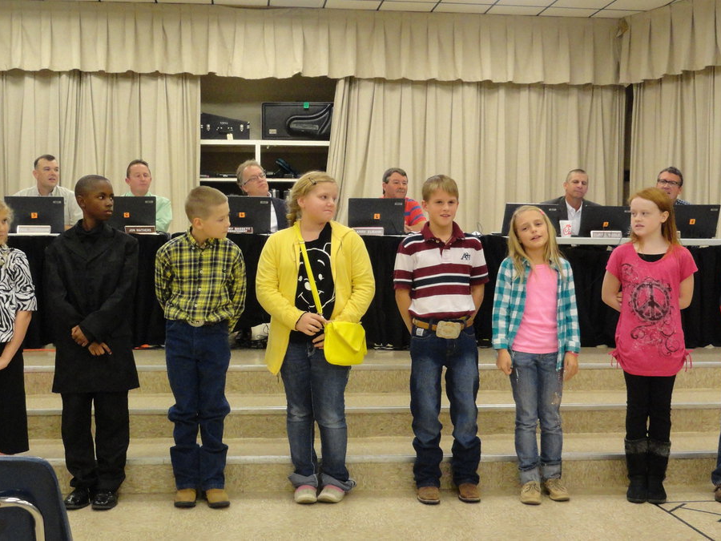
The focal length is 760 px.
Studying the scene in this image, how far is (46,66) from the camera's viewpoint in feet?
22.6

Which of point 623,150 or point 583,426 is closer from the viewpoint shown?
point 583,426

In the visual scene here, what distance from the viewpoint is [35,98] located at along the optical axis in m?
7.03

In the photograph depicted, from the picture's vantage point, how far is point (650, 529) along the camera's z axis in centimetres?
296

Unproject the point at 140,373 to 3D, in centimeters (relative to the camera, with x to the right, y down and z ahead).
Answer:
(-118, 55, 404)

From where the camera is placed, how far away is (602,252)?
4827 mm

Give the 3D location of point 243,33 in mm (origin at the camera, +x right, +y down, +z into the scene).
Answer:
(-1114, -2249, 7178)

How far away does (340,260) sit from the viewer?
10.0ft

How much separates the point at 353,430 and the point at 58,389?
1442 millimetres

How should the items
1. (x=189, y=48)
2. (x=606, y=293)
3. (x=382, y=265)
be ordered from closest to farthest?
1. (x=606, y=293)
2. (x=382, y=265)
3. (x=189, y=48)

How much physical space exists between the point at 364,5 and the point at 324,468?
518 cm

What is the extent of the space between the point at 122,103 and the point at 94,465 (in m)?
4.89

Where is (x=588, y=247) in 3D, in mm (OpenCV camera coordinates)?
(1426, -146, 4847)

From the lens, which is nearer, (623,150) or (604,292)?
(604,292)

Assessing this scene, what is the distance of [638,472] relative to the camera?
326cm

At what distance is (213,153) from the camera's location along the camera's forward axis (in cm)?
779

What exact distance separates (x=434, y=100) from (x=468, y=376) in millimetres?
4951

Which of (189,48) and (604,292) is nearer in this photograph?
(604,292)

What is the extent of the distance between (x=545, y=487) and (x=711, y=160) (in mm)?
4678

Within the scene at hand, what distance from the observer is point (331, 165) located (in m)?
7.39

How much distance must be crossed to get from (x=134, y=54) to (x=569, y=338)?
5415 millimetres

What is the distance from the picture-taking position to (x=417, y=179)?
7.62m

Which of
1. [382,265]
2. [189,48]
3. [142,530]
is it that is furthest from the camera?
[189,48]
